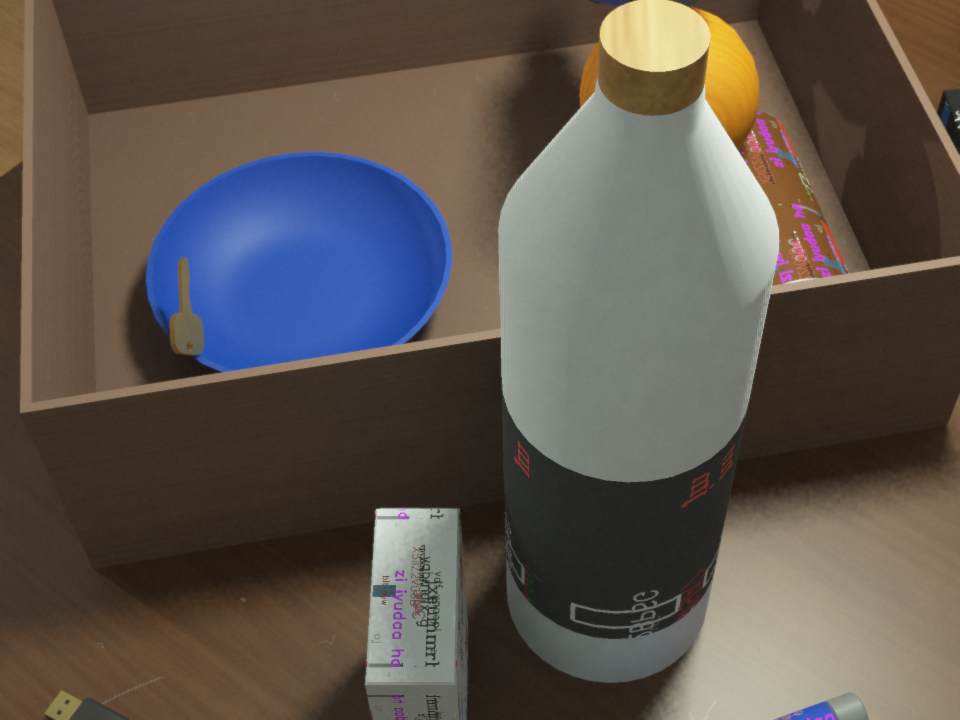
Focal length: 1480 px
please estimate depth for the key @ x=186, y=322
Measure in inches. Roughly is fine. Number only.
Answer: 27
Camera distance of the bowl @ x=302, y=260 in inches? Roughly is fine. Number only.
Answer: 30
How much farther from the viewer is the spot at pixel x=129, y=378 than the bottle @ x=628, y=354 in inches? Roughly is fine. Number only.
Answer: 11
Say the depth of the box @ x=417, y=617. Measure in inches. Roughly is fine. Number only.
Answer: 21
